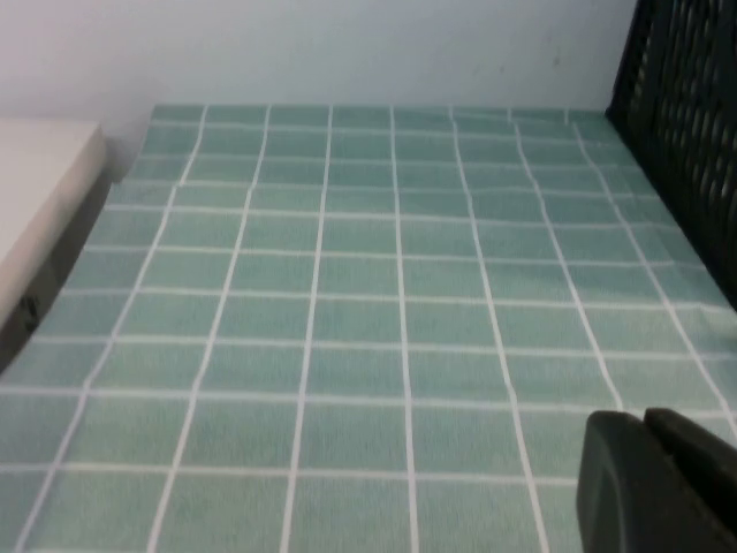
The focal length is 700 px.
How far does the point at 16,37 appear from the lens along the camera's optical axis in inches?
21.44

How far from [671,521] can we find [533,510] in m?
0.217

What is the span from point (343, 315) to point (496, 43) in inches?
11.94

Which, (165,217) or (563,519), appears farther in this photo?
(165,217)

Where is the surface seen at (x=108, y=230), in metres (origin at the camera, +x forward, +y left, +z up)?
(0.433, 0.162, 0.033)

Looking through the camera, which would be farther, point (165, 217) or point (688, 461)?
point (165, 217)

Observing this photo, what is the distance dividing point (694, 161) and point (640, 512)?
42.3 cm

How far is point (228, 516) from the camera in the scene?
27.7cm

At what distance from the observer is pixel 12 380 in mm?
329

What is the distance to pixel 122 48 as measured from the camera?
0.554 m

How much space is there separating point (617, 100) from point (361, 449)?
0.414 m

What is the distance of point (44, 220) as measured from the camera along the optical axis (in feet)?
1.450

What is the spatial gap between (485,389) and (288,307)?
11.6 cm

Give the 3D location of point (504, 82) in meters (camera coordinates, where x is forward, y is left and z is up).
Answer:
(0.586, -0.110, 0.168)

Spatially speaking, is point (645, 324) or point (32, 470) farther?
point (645, 324)

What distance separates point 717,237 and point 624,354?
0.115m

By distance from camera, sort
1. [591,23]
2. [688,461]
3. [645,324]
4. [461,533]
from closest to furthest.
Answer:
[688,461], [461,533], [645,324], [591,23]

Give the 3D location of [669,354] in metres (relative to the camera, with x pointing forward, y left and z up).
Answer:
(0.364, -0.153, -0.036)

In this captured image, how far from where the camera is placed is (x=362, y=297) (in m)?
0.392

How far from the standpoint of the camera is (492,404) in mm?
330

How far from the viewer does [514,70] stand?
22.86 inches

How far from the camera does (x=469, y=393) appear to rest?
0.336 meters

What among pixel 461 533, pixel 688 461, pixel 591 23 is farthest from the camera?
pixel 591 23
